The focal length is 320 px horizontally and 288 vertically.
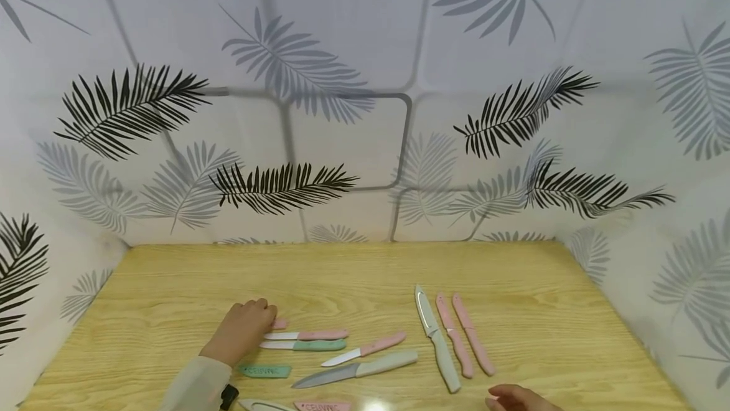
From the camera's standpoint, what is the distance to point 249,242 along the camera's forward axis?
72.7cm

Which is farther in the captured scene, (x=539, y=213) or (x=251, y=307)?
(x=539, y=213)

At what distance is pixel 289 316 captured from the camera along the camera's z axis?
579 mm

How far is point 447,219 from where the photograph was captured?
691 mm

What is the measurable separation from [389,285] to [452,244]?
20.7 cm

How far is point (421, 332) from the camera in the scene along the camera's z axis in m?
0.563

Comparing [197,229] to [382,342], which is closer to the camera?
[382,342]

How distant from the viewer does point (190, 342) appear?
1.759ft

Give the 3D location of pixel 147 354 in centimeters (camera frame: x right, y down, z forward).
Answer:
(-36.1, 27.4, 51.7)

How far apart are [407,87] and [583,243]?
0.556m

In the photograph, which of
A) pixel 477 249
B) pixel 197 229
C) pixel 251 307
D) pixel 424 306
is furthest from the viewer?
pixel 477 249

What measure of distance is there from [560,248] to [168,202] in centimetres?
84.7

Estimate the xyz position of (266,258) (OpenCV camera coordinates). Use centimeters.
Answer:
(-21.7, 12.8, 69.5)

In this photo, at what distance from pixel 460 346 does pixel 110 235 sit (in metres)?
0.716

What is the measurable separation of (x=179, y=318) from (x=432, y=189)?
1.757ft

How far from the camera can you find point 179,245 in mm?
713

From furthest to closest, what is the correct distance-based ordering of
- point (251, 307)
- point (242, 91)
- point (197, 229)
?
point (197, 229) > point (251, 307) > point (242, 91)

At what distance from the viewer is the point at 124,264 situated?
0.659 metres

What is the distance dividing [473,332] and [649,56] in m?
0.526

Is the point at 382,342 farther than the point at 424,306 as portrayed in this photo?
No

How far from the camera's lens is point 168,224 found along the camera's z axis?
654 millimetres

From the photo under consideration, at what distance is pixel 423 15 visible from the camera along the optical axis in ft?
1.357

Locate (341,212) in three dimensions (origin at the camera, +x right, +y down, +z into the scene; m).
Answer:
(-0.049, 0.017, 0.656)
